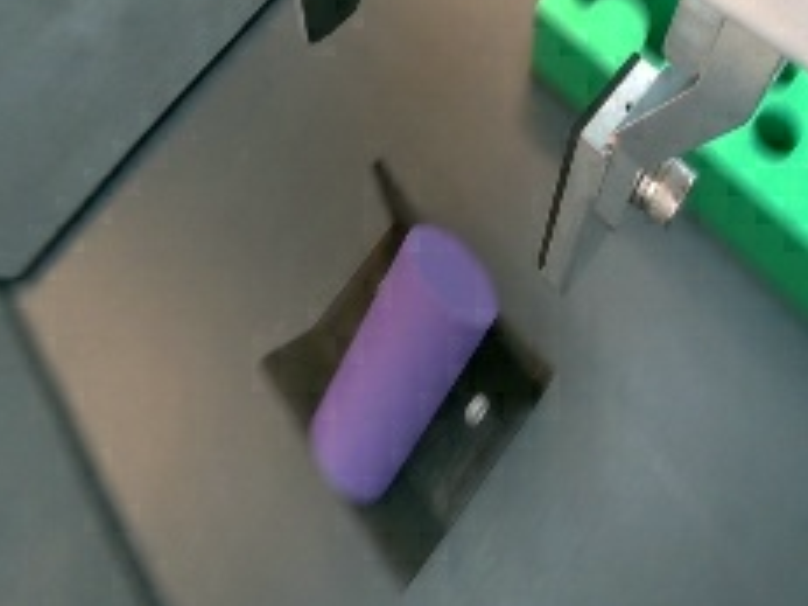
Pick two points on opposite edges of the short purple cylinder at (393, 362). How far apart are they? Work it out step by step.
Actual span ≈ 4.7 cm
Edges: (354, 341), (446, 392)
Span in the image = √((446 − 354)² + (392 − 341)²) = 105 px
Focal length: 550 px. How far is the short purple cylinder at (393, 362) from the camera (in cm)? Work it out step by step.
Depth = focal length × actual span ÷ span in the image = 550 × 4.7 ÷ 105 = 24.6 cm
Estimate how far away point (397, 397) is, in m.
0.250
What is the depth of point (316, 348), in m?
0.330
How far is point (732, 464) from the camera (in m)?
0.292
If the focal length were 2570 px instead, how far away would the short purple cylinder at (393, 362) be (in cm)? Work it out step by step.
Depth = focal length × actual span ÷ span in the image = 2570 × 4.7 ÷ 105 = 115.0 cm
